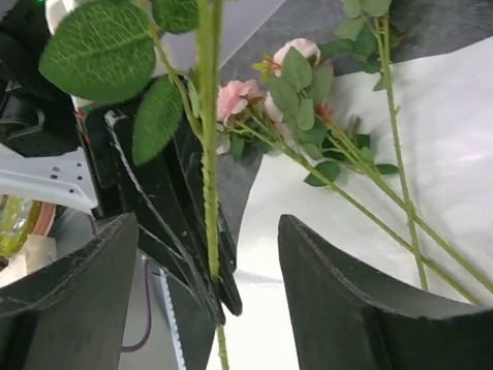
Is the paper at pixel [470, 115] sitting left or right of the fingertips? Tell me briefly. Right, that's it.
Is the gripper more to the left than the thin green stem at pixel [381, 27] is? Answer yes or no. Yes.
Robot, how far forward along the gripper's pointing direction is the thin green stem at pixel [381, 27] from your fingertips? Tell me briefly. Estimated 33.8 cm.
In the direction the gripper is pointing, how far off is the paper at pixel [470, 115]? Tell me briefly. 19.9 cm more.
